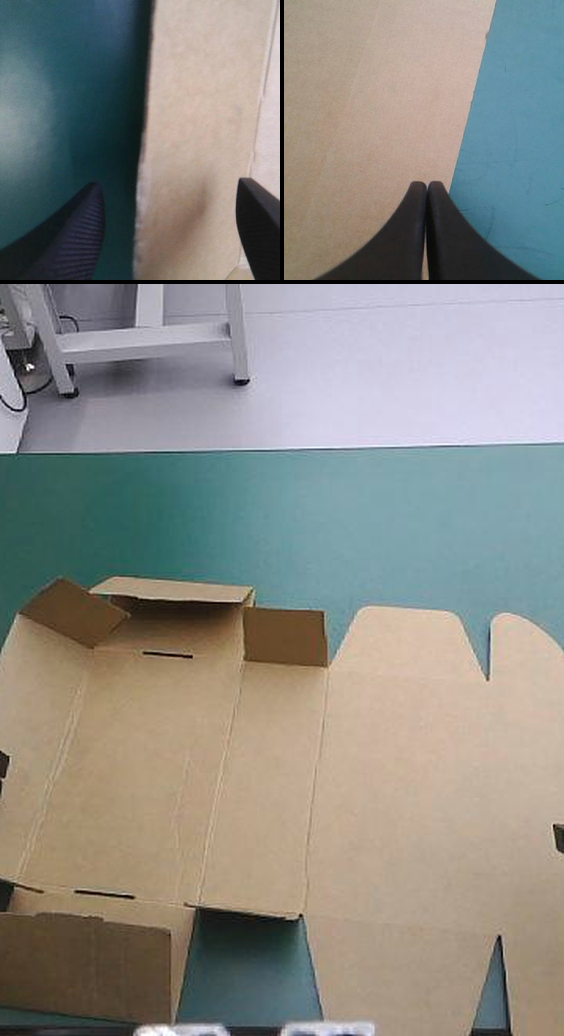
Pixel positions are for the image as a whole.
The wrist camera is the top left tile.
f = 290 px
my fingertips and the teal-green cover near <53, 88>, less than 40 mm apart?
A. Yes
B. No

B. No

